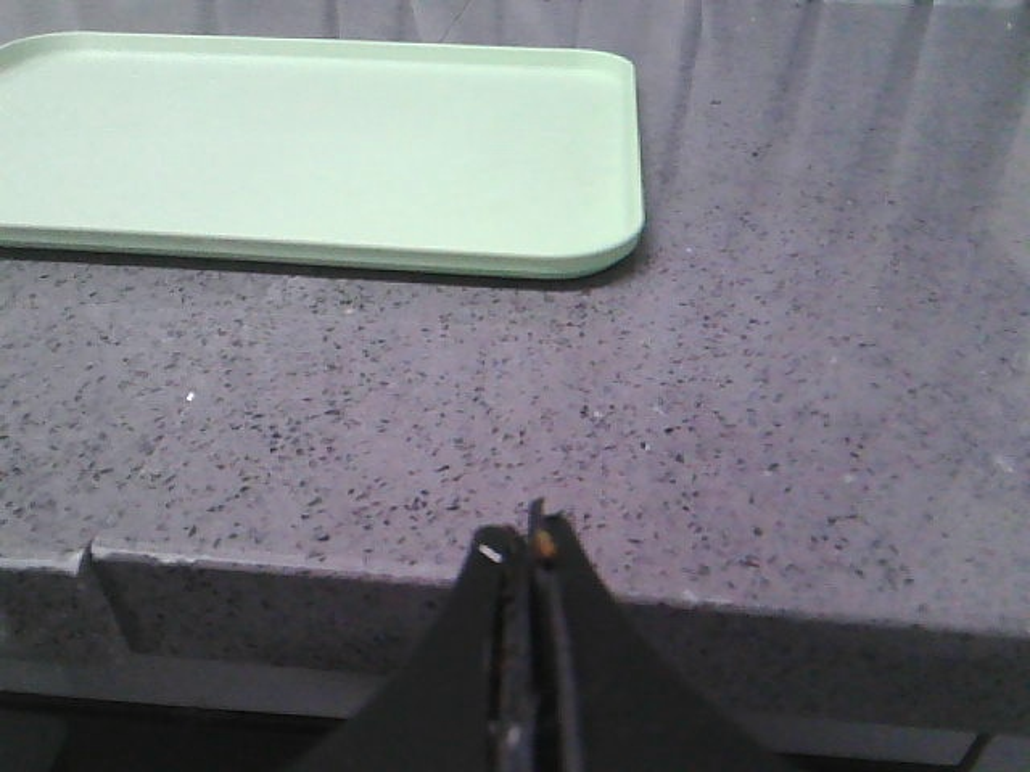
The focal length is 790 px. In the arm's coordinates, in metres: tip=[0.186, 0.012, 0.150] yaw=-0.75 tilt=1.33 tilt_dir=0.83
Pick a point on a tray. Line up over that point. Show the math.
Tray: pixel (409, 156)
Spot straight below the gripper: (536, 758)
Gap right in the image ≈ -0.052 m
Gap up in the image ≈ 0.278 m
Image right, in the arm's axes = (cos(yaw), sin(yaw)) = (cos(-0.75), sin(-0.75)) = (0.732, -0.682)
Image up, in the arm's axes = (-sin(yaw), cos(yaw)) = (0.682, 0.732)
Move = gap right * image right + gap up * image up = -0.052 * (0.732, -0.682) + 0.278 * (0.682, 0.732) = (0.152, 0.239) m
Target = tip + move = (0.186, 0.012) + (0.152, 0.239) = (0.338, 0.251) m
Length of the move = sqrt(0.152^2 + 0.239^2) = 0.283 m
Already lined up (within 0.02 m)? 0.283 >= 0.02, so no
